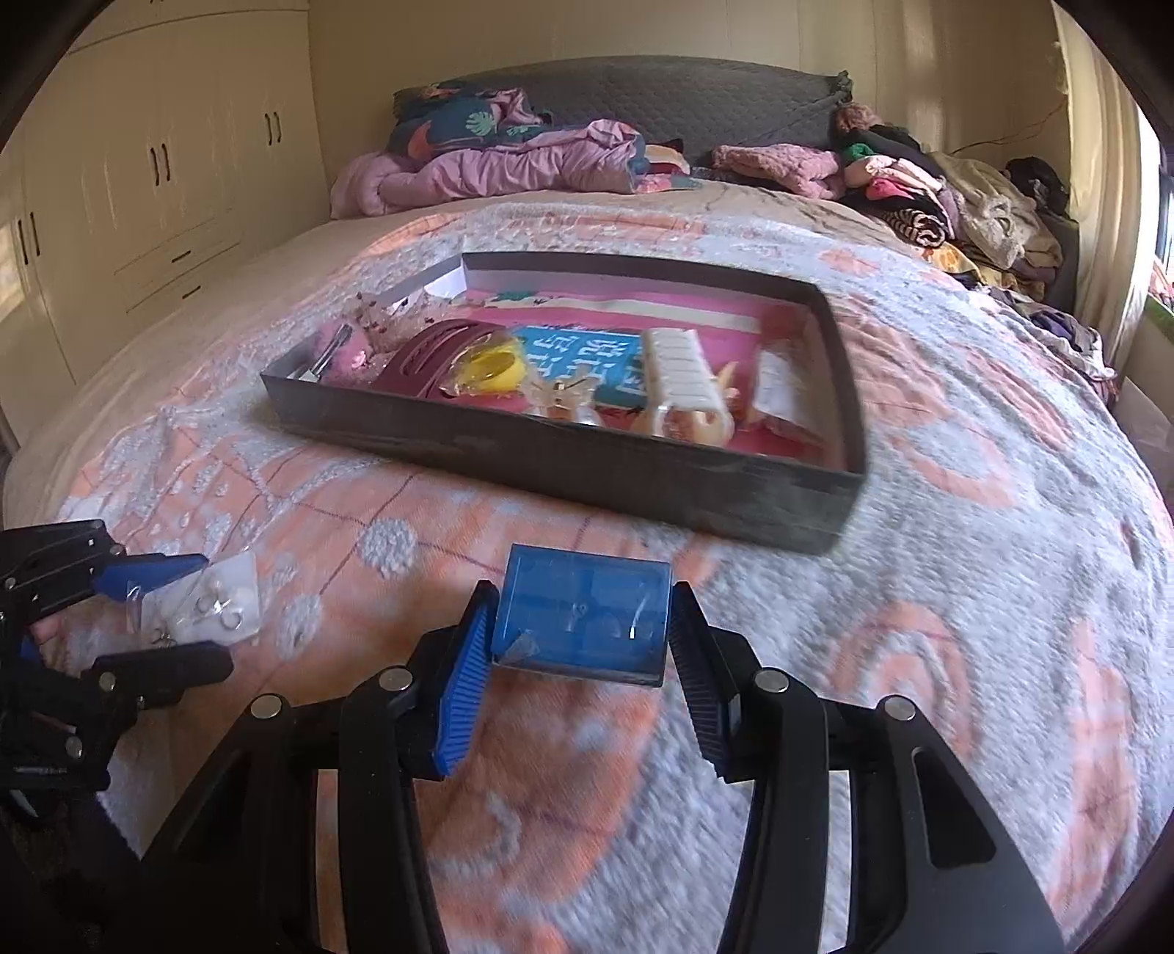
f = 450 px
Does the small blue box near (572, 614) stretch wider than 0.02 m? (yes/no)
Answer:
Yes.
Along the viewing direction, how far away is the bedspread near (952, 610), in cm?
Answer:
The depth is 11.8 cm.
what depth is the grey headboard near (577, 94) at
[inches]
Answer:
Maybe 56.7 in.
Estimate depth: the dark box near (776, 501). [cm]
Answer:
The dark box near (776, 501) sits about 13.9 cm away.
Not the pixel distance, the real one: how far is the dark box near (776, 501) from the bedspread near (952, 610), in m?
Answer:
Straight line: 0.084 m.
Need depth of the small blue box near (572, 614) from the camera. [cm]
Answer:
Looks like 10.2 cm.
